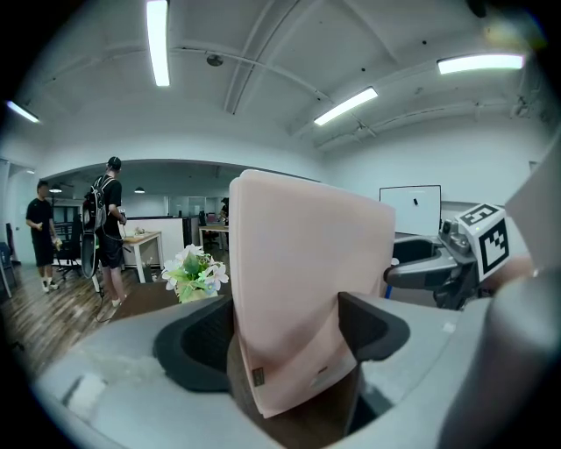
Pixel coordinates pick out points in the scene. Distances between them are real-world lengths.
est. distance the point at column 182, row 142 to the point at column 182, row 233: 1.7 metres.
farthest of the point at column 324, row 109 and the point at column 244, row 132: The point at column 244, row 132.
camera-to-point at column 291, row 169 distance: 3.1 metres.
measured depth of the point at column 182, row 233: 2.1 metres.
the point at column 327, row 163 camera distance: 3.4 metres.
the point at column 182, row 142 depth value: 1.8 metres.
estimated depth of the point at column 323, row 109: 2.0 metres.
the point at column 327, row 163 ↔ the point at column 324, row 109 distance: 1.6 metres.
